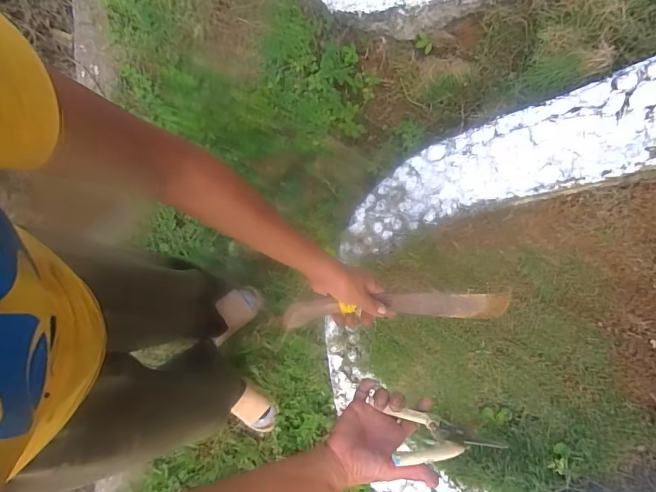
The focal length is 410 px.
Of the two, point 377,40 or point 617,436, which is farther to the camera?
point 377,40

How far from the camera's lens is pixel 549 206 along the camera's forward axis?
705mm

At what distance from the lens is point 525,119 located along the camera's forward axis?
0.693 metres

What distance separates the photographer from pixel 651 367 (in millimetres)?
642

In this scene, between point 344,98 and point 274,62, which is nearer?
point 344,98

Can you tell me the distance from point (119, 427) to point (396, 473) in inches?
15.85

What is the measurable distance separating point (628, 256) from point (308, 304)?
553 mm

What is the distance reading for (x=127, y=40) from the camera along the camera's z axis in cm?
157.7

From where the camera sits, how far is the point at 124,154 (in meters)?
0.368

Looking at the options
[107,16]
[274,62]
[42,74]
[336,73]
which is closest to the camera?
[42,74]

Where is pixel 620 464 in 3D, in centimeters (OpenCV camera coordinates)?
(45.9, 34.2, 61.6)

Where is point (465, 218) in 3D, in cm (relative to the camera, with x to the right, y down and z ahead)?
(26.6, -5.3, 77.4)

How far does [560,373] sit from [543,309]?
114 millimetres

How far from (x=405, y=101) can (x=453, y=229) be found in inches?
16.40

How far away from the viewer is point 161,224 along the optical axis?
1.391 m

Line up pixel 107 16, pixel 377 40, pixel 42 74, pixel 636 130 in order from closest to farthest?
pixel 42 74, pixel 636 130, pixel 377 40, pixel 107 16

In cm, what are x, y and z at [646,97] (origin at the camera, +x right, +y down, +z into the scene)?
(47.4, -22.1, 58.2)

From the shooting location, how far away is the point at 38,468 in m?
0.494

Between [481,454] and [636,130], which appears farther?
[481,454]

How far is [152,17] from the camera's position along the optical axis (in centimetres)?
160.8

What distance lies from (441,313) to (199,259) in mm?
884

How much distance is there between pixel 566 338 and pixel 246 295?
0.849 metres

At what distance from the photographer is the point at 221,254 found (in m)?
1.266
